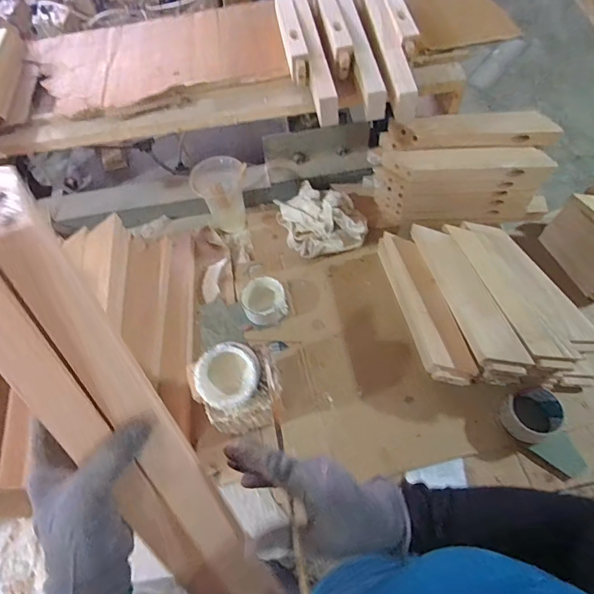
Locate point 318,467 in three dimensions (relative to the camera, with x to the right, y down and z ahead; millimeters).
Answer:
(18, 140, 336)

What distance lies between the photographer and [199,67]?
792 mm

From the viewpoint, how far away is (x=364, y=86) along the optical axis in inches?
25.71

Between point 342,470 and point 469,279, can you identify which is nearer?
point 342,470

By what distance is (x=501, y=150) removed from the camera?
0.77 m

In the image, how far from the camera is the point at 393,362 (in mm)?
728

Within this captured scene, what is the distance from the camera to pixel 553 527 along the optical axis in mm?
373

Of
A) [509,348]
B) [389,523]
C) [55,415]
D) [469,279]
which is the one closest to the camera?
[55,415]

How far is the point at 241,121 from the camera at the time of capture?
744mm

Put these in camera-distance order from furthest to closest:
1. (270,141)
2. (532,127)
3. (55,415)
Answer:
(270,141) → (532,127) → (55,415)

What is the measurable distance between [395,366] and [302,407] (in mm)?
181

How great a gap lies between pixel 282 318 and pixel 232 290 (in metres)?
0.13

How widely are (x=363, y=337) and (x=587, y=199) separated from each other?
1003 mm

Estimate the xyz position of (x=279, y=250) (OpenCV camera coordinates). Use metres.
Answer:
(-0.037, -0.101, 0.879)

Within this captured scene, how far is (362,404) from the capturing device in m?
0.71

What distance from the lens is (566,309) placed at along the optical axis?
668 millimetres

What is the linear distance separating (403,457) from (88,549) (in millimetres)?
520

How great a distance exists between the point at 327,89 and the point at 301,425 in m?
0.54

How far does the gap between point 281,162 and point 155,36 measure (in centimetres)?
37.1

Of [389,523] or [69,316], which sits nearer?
[69,316]

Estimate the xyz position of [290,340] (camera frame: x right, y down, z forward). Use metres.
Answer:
(-0.013, 0.083, 0.777)

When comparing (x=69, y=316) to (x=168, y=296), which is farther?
(x=168, y=296)

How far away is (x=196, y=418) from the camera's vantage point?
71.5 cm
